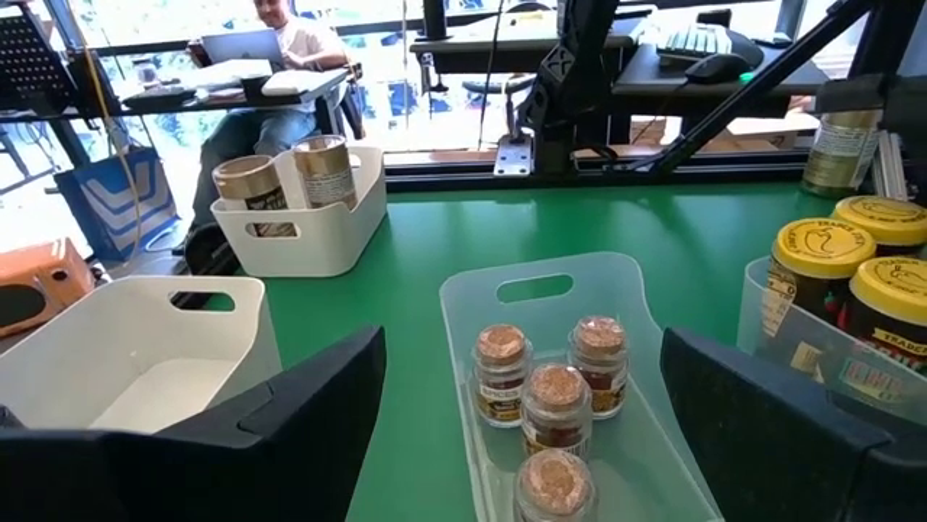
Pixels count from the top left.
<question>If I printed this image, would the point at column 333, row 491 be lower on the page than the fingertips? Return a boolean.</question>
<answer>True</answer>
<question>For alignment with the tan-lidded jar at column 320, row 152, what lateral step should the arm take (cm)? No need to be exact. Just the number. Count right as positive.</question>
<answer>-17</answer>
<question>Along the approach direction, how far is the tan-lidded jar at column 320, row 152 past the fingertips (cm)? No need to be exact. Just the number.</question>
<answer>40</answer>
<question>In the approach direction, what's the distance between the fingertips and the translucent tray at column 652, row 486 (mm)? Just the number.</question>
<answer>117</answer>
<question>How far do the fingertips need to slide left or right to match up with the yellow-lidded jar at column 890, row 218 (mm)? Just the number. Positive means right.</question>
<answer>+252</answer>
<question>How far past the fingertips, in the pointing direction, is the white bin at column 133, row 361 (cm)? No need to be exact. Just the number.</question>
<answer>23</answer>
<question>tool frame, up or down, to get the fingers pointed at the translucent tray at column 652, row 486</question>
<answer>down</answer>
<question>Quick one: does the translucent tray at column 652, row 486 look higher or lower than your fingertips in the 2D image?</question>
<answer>Lower</answer>
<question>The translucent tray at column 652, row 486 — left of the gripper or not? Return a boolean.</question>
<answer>False</answer>
